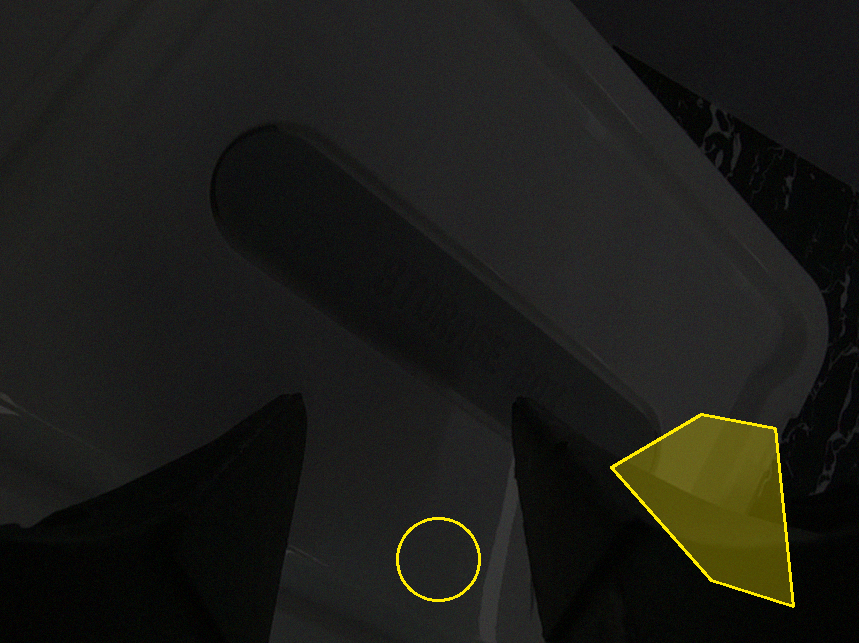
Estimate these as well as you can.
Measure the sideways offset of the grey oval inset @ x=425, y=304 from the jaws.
right: 0.6 centimeters
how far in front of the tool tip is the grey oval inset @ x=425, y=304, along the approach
3.1 centimeters
